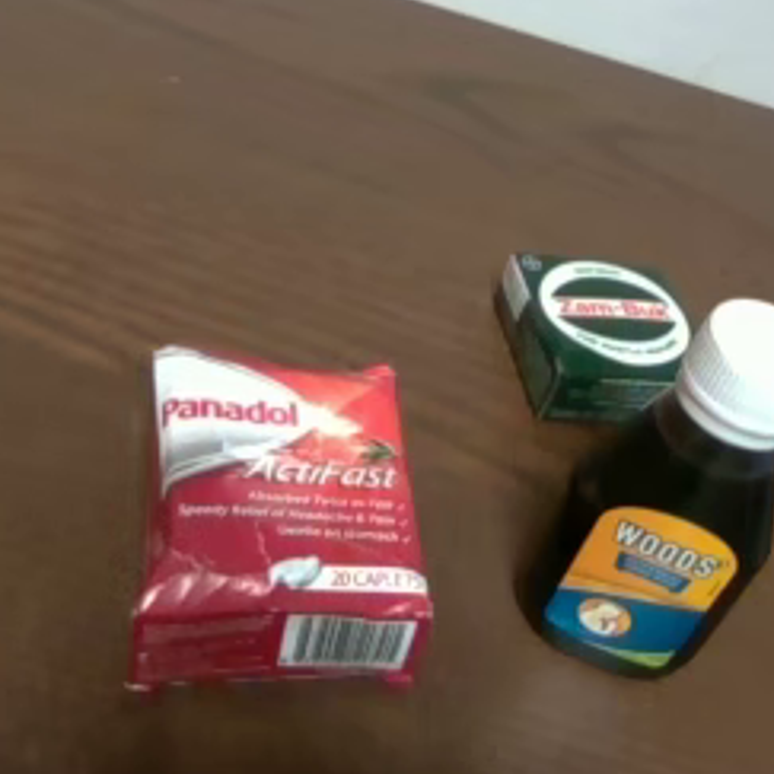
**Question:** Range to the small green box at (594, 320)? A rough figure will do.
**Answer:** The depth of the small green box at (594, 320) is 360 millimetres.

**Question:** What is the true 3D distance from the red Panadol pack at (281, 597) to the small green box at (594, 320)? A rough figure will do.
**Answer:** The vector from the red Panadol pack at (281, 597) to the small green box at (594, 320) has a length of 164 millimetres.

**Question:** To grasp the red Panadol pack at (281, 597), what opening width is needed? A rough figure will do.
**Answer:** The physical width of the red Panadol pack at (281, 597) comes out to 65 millimetres.

